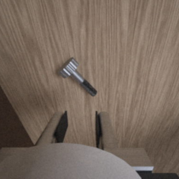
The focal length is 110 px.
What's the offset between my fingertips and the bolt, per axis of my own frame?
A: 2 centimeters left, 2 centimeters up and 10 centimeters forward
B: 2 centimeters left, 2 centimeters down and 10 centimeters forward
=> A
